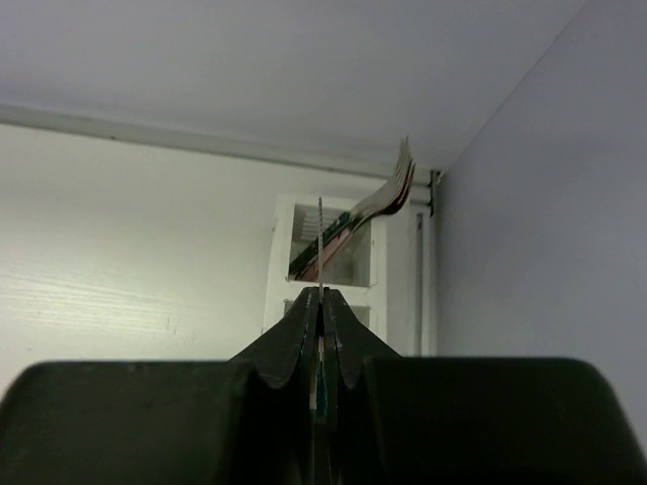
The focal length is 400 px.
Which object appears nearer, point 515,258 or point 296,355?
point 296,355

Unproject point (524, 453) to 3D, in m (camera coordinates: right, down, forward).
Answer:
(0.015, 0.016, 0.029)

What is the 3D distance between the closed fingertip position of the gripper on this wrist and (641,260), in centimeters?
22.8

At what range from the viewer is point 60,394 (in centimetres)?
3.2

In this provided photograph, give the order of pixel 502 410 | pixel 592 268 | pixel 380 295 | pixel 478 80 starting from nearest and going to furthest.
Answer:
pixel 502 410
pixel 592 268
pixel 380 295
pixel 478 80

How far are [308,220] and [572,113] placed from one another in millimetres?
249

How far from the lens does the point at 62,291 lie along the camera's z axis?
0.443 m

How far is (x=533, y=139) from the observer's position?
14.85 inches

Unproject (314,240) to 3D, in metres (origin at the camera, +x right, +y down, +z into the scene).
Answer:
(-0.005, 0.000, 0.418)

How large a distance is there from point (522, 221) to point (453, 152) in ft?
0.604

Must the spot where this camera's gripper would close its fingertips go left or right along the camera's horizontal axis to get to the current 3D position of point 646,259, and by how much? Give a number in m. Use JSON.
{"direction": "right", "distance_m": 0.205}

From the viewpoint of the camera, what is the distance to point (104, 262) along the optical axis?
1.508 feet

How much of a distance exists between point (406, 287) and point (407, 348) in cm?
7.4

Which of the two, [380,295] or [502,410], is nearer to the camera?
[502,410]

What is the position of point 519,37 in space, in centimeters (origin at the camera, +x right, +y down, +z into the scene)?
(18.2, -18.6, 36.0)

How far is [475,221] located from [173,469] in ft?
1.585

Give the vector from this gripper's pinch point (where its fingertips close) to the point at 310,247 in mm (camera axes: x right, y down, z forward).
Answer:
(-10, -14, 265)

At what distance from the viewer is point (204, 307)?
1.501 ft

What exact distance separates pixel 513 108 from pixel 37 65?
531 millimetres

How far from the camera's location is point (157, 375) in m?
0.033

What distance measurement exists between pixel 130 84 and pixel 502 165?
43.5 cm

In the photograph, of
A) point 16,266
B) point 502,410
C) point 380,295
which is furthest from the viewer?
point 16,266

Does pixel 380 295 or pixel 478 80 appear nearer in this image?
pixel 380 295

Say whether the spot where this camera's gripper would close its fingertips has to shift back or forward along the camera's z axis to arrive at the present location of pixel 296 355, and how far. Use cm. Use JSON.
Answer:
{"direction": "back", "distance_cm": 6.6}

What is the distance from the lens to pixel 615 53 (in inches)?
11.50

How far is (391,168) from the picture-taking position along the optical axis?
57.0 centimetres

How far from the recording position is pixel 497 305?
40.0 centimetres
